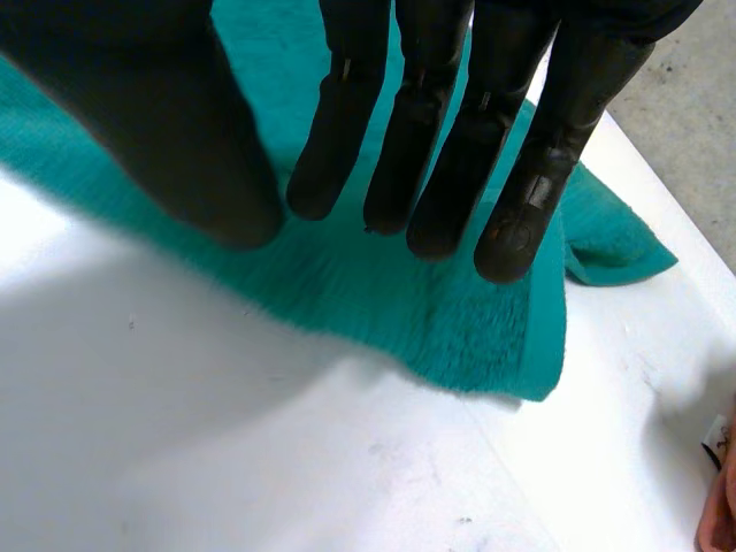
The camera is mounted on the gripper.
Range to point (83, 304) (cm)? roughly 13.1 centimetres
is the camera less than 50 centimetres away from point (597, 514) yes
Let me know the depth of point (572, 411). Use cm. roughly 23.4 centimetres
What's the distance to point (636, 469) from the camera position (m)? roughly 0.241 metres
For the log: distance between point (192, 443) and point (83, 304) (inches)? roughly 2.0 inches
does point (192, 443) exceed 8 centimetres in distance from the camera yes
